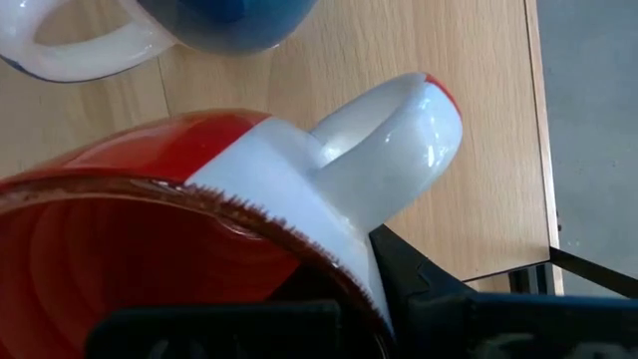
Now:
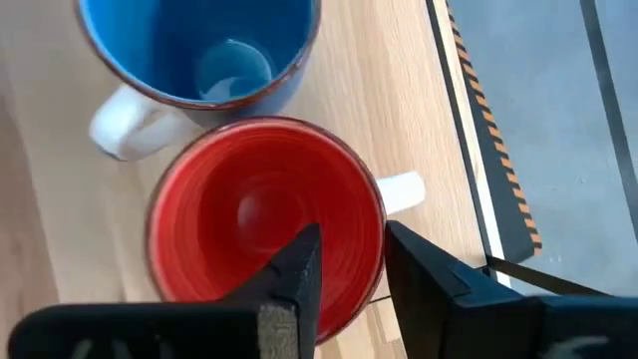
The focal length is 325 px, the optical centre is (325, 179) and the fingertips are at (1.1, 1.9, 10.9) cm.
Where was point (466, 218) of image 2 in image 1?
[530, 199]
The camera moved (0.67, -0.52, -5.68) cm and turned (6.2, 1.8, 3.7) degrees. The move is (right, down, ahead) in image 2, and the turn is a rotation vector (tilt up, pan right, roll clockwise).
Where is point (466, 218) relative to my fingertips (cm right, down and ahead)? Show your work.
Match in image 1: (530, 199)
Lens distortion: small
With the camera's turn undone = (530, 199) rotated by (-6.2, -1.8, -3.7) degrees = (520, 221)
Parallax in x = 520 - 466 = 54 px
Pixels from centre = 520 - 325 = 195 px
Depth = (focal length · move right - pixels from centre · move ahead) / parallax = (325 · 0.67 - 195 · (-5.68)) / 54 = (217.75 - (-1107.6)) / 54 = 1325.35 / 54 = 24.5 cm
Right of the camera = (x - centre x) · depth / focal length = (466 - 325) · 24.5 / 325 = 10.6 cm
Down from the camera = (y - centre y) · depth / focal length = (218 - 179) · 24.5 / 325 = 2.9 cm
From the fingertips = (right, down, depth) - fingertips = (10.6, 2.9, 24.5) - (1.1, 1.9, 10.9) = (9.5, 1.0, 13.6) cm
Is that point where the fingertips would close? no
